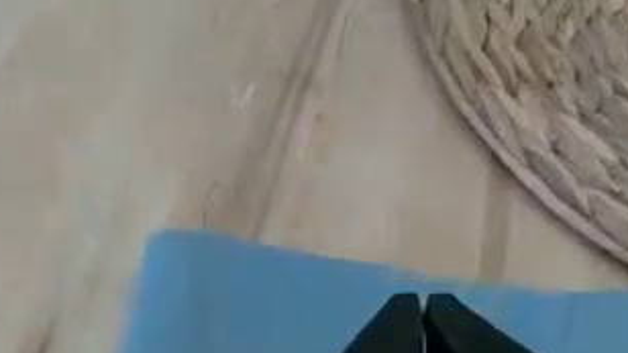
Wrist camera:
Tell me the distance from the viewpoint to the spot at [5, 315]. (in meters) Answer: Roughly 0.220 m
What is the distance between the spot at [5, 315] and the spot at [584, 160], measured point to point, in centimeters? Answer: Roughly 24.9 cm
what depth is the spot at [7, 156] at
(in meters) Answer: Roughly 0.252 m
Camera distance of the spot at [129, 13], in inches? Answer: Roughly 11.9 in
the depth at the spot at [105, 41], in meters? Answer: Roughly 0.291 m
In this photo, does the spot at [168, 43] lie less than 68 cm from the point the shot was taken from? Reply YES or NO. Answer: YES
